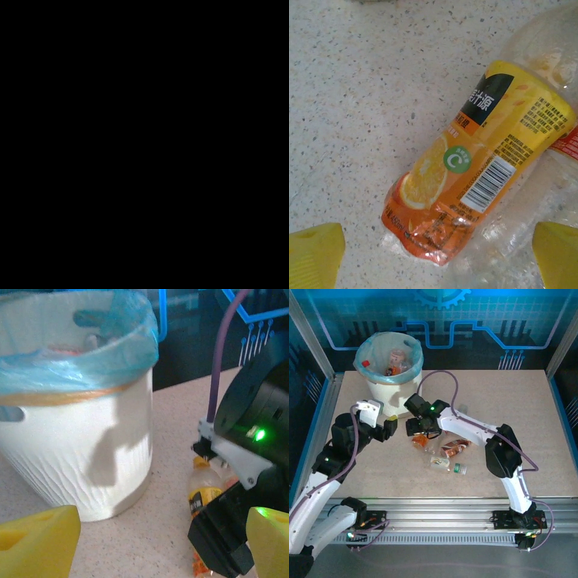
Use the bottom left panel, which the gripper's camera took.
[request] whats closer to the camera the spot at pixel (286, 377) or the spot at pixel (148, 401)
[reply] spot at pixel (286, 377)
[request] Distance of the bin wall at (75, 452) from the lens, in cm? Just the number.
[reply] 27.5
[request] From where this photo was taken, how far away is the orange-labelled bottle at (204, 491), in cm? Just the number.
[reply] 36.5
[request] Depth estimate for the spot at pixel (252, 376), please. [cm] Just the number.
[reply] 12.8
